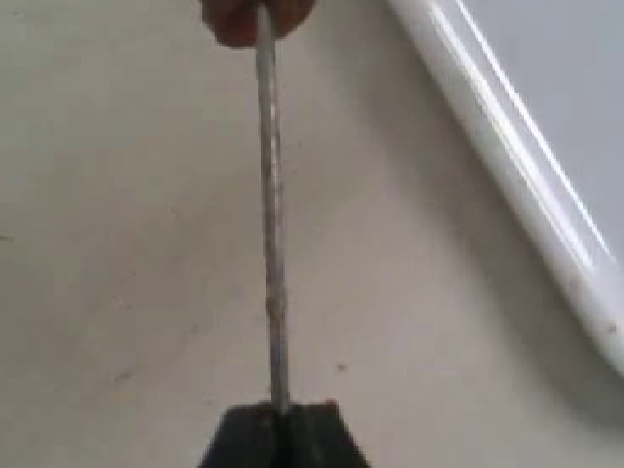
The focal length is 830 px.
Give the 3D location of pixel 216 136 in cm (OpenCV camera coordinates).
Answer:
(-2.4, -2.4, 20.7)

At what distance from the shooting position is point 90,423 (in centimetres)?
19.9

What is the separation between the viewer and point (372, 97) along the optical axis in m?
0.213

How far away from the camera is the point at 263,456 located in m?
0.098

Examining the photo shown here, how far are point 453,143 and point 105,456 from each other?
0.116 metres

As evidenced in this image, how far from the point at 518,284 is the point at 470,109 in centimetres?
4.5

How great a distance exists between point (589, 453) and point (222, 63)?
0.437 feet

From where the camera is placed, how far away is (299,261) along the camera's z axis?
20.7 centimetres

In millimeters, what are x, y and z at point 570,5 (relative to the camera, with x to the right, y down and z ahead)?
(65, -58, 218)

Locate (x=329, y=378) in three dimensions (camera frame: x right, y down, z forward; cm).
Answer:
(0.4, 3.6, 20.6)

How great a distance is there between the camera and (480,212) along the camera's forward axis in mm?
213

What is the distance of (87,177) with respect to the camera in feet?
0.666

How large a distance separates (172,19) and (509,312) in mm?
112

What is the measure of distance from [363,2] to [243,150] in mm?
49

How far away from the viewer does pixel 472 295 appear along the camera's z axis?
0.211m

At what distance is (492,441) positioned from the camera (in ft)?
0.686

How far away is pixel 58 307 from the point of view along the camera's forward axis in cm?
20.0

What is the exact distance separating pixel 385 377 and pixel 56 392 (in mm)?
80
